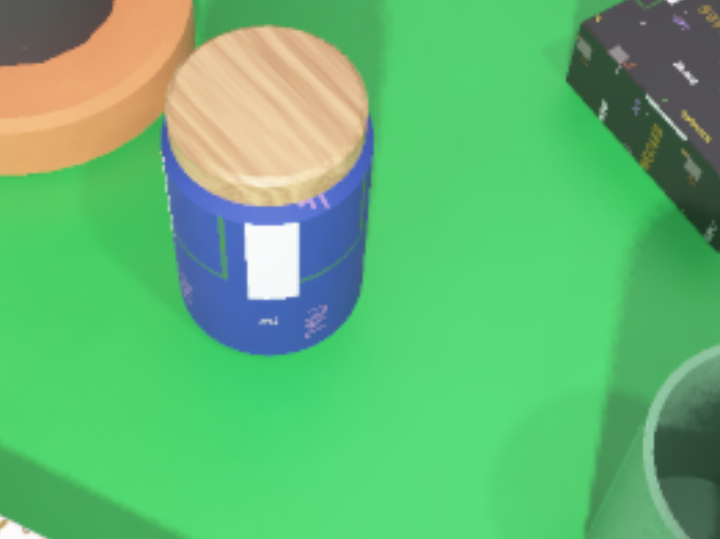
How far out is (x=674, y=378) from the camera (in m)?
0.41

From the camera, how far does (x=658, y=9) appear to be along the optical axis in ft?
1.85

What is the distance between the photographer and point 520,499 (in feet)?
1.65

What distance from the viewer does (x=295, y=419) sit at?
1.693 feet
